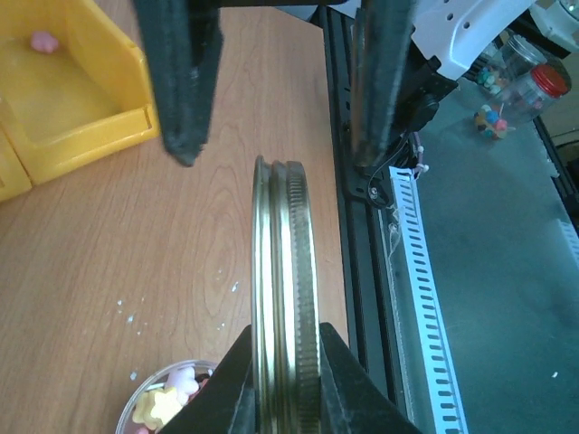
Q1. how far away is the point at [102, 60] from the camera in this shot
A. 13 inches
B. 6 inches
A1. A

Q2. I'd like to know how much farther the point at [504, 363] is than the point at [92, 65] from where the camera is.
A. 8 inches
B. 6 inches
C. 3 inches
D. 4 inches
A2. C

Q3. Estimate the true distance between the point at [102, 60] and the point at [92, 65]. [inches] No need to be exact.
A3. 1 inch

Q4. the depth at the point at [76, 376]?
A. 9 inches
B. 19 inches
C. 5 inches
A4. A

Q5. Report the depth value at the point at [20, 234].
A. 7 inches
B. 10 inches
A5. B

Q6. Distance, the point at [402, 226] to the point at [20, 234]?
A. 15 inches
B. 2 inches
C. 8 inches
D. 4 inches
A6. A

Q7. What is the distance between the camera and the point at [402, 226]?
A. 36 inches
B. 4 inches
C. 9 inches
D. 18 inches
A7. D

